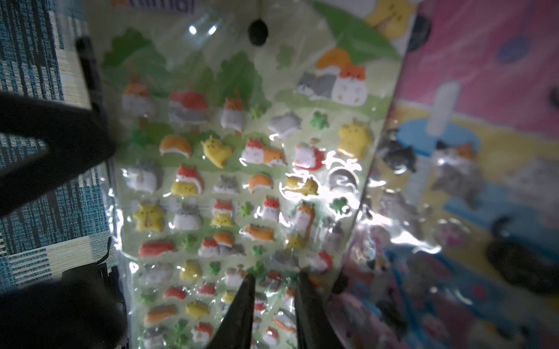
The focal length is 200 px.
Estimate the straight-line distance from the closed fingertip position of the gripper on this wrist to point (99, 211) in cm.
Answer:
73.2

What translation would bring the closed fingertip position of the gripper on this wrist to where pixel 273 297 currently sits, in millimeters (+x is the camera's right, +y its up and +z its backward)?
(-2, -5, 0)

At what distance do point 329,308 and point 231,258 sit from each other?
4.8 centimetres

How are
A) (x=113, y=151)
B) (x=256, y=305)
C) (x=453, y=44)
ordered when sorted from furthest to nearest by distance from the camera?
(x=256, y=305) → (x=113, y=151) → (x=453, y=44)

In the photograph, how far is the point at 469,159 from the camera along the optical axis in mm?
50

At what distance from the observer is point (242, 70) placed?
6.7 cm

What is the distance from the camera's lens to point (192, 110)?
0.236 feet

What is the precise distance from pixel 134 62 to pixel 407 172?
0.309 ft

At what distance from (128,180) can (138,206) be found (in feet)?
0.036

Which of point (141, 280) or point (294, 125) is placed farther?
point (141, 280)

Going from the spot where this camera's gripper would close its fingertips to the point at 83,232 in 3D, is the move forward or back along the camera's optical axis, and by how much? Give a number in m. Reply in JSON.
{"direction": "forward", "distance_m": 0.482}

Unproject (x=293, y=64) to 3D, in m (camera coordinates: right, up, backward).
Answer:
(0.006, 0.033, -0.064)

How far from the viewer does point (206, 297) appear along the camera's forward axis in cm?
9.7

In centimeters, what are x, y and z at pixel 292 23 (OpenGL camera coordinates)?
(0.5, 4.3, -6.0)

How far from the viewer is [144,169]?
79mm

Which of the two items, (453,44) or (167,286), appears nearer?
(453,44)

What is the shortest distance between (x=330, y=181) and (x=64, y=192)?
0.751 meters

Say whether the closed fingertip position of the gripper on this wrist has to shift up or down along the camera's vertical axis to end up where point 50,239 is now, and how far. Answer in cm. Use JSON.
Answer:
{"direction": "down", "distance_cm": 11.7}

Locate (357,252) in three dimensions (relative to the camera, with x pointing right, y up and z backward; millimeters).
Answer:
(30, -28, -73)

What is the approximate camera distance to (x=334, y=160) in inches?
2.73

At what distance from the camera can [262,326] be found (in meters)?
0.103

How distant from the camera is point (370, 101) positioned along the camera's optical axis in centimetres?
6.1

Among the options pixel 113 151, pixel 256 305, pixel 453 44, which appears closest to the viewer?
pixel 453 44

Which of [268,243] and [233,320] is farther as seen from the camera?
[268,243]

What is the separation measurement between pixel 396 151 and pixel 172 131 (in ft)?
0.257

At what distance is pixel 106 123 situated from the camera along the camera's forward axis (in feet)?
0.240

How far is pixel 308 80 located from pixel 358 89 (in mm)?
16
